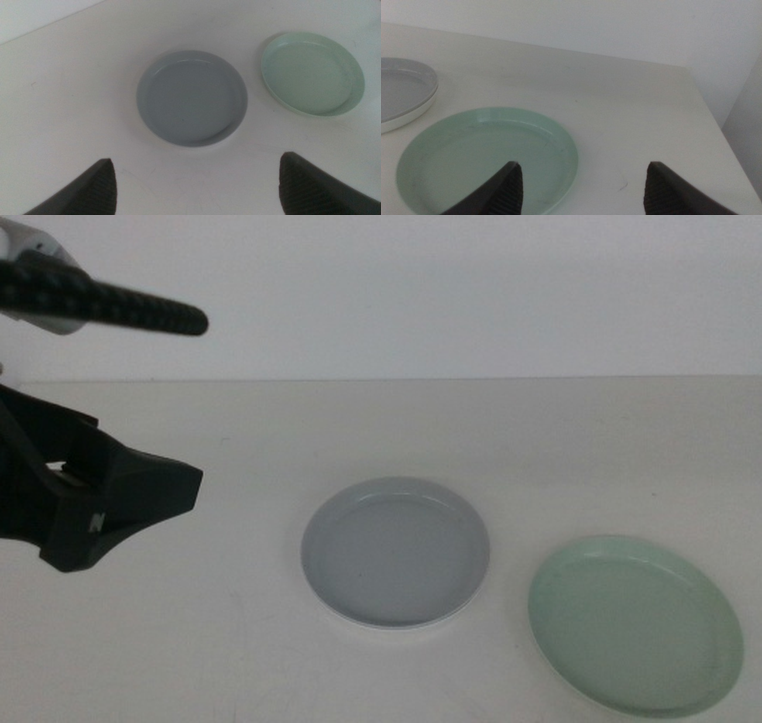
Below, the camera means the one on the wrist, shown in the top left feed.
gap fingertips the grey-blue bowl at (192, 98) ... 37 centimeters
